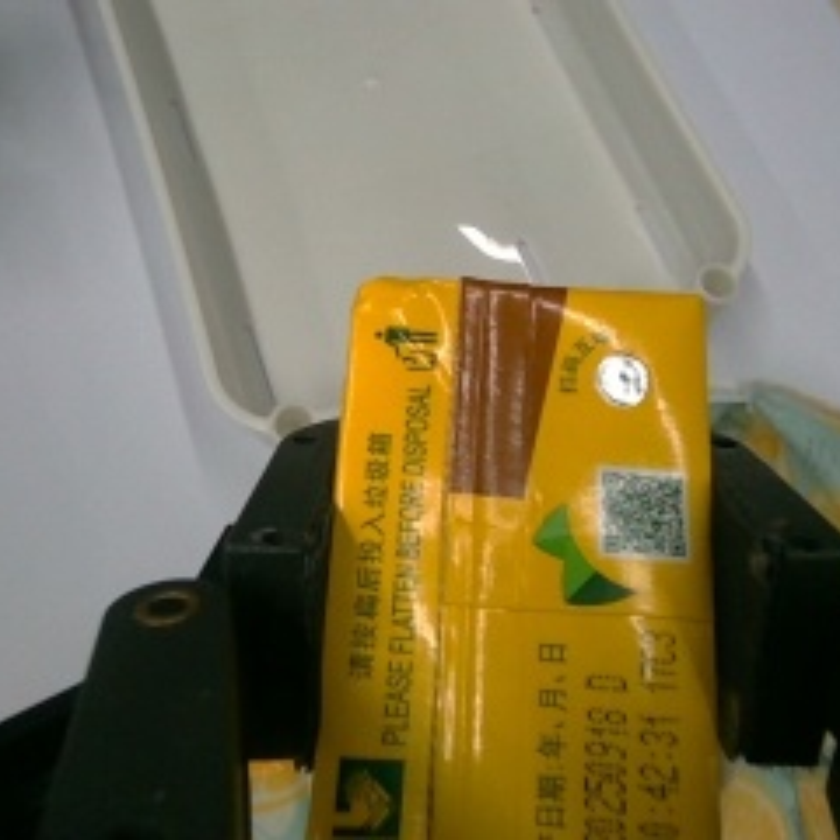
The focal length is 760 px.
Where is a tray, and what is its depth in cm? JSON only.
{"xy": [362, 138], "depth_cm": 32.8}
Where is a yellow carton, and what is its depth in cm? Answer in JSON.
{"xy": [519, 638], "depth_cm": 7.8}
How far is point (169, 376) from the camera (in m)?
0.293
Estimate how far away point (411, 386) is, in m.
0.085
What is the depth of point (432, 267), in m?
0.308
